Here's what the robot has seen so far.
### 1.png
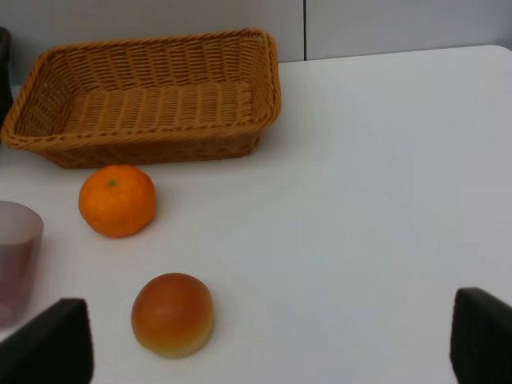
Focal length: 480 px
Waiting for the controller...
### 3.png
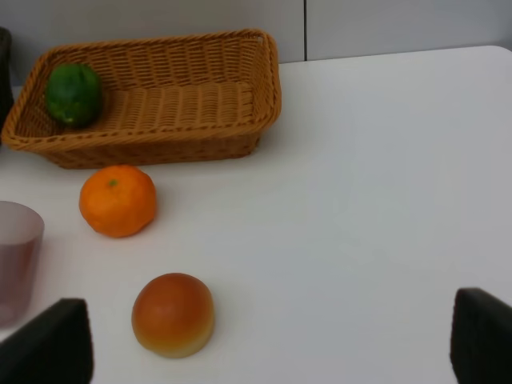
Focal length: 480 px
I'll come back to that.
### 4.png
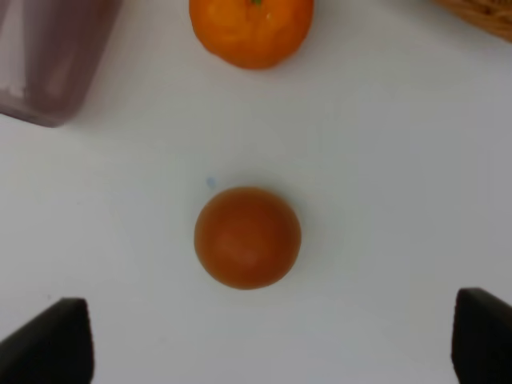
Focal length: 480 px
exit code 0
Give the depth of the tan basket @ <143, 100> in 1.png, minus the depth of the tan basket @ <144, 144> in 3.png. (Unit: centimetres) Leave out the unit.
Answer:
8.2
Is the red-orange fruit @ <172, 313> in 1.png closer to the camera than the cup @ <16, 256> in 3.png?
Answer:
yes
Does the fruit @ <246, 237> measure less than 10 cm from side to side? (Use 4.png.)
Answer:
yes
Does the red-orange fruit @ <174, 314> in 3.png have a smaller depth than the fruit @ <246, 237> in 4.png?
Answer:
no
